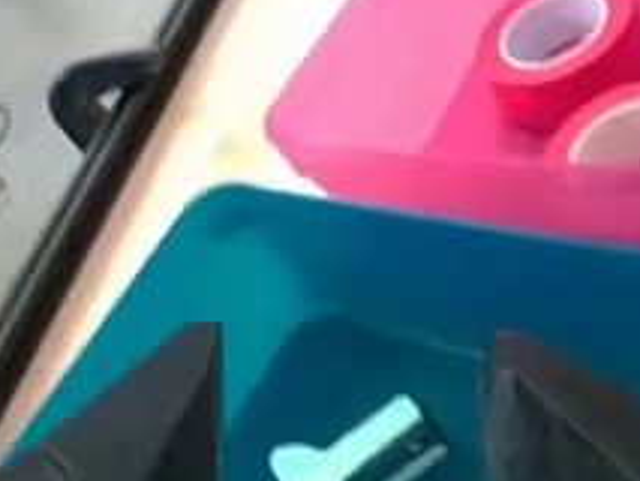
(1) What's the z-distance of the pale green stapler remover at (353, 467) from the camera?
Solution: Approximately 11.4 inches.
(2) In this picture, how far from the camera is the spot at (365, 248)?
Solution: 12.2 inches, roughly.
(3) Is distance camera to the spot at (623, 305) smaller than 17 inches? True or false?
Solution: true
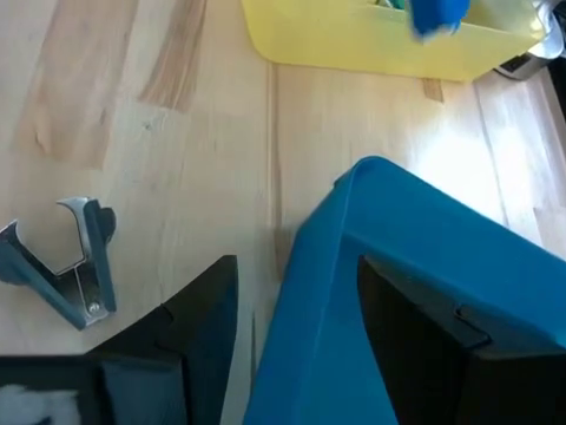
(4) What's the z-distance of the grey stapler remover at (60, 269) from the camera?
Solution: Approximately 6.8 inches.
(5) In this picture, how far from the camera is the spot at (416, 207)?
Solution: 8.4 inches, roughly.
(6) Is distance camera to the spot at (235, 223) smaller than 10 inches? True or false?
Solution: true
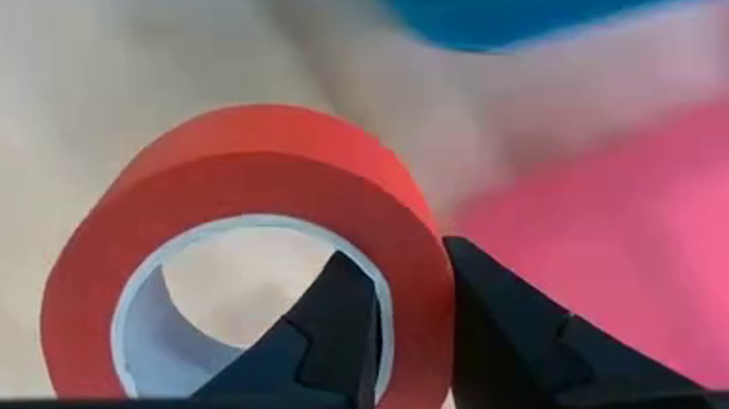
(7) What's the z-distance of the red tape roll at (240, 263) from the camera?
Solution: Approximately 8.2 inches.
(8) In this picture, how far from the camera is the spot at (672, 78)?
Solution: 8.4 inches, roughly.
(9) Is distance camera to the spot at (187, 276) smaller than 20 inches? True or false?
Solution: true
